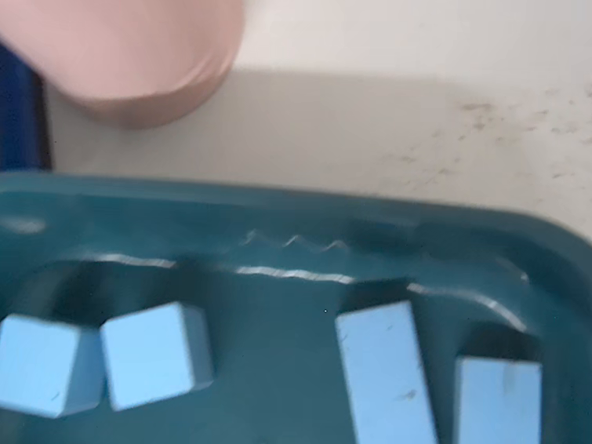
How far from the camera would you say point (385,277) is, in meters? 0.215 m
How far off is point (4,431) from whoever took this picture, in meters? 0.214 m
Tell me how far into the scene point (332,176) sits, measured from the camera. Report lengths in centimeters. 22.7 cm
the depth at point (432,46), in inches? 9.3 in
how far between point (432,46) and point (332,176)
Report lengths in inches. 2.7 in
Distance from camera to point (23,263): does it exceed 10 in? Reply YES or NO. NO
